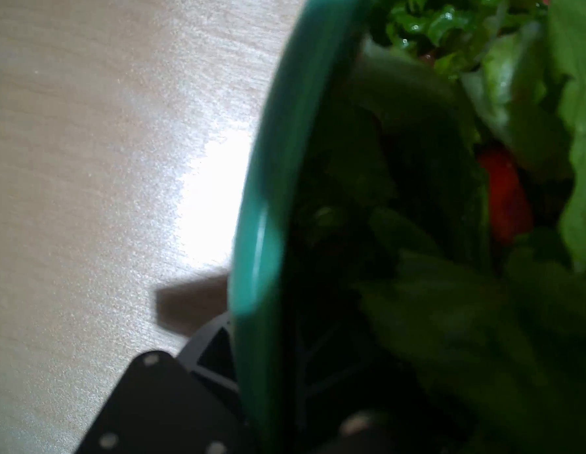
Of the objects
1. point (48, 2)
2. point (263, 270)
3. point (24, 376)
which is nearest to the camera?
point (263, 270)

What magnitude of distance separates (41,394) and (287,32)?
206mm

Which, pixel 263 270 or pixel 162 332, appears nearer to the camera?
pixel 263 270

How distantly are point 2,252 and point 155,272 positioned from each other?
7.9 centimetres

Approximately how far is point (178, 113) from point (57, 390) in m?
0.15

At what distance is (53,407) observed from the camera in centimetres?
14.0

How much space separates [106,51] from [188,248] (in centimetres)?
8.9

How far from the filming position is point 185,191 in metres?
0.12

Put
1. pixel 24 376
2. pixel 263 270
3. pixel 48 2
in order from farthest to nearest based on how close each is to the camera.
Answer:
1. pixel 24 376
2. pixel 48 2
3. pixel 263 270

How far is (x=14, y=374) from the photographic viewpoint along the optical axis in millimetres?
138

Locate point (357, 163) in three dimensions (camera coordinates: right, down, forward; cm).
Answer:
(2.0, -2.0, 9.9)

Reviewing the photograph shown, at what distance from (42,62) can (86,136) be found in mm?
42

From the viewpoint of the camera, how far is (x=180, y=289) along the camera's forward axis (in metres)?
0.13

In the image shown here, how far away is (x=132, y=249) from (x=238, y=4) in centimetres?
10.8

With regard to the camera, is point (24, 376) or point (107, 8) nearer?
point (107, 8)

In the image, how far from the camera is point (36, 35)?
0.375ft

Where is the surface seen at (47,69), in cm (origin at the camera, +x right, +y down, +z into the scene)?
(-10.6, -6.7, 11.7)

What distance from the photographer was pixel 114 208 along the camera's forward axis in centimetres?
12.6

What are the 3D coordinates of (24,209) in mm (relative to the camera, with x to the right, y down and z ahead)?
(-120, -7, 126)

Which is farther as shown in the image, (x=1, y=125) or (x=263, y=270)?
(x=1, y=125)

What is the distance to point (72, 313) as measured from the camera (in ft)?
0.43

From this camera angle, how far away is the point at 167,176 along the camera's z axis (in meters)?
0.12

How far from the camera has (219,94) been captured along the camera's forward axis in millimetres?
119
